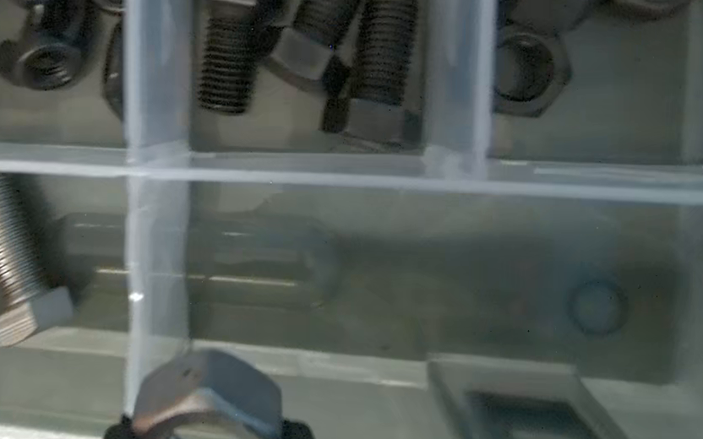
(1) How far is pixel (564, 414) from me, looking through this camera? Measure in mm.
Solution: Around 169 mm
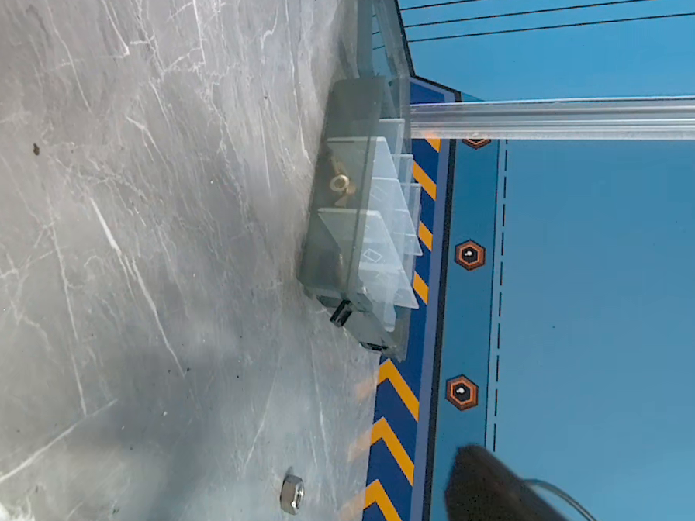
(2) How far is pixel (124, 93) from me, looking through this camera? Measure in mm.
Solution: Around 212 mm
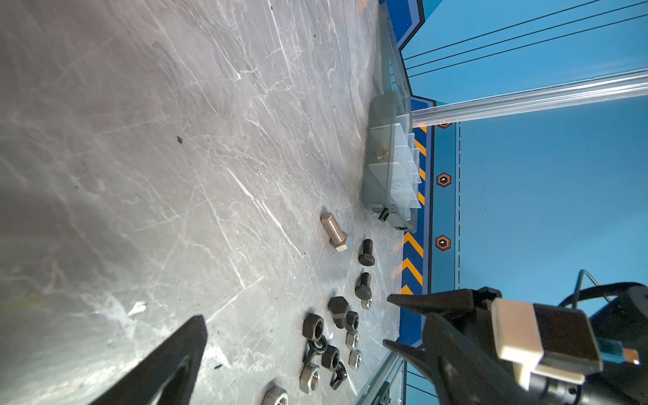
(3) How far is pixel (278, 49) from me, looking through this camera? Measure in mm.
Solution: Around 208 mm
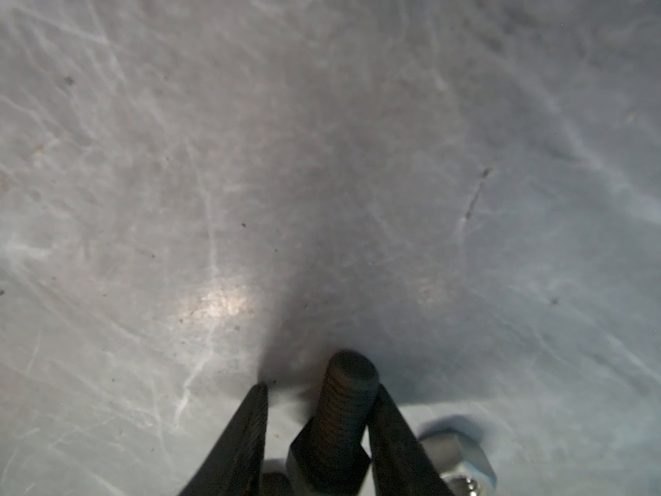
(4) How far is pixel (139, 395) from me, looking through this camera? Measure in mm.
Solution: Around 98 mm
